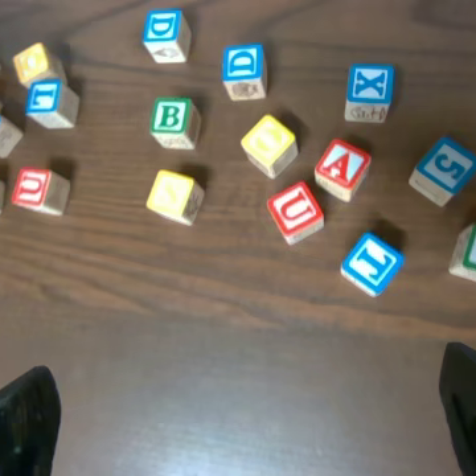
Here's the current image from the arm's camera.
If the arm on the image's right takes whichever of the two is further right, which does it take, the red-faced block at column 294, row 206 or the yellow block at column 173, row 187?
The red-faced block.
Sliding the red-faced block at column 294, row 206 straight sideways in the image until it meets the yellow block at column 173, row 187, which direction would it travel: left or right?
Left.
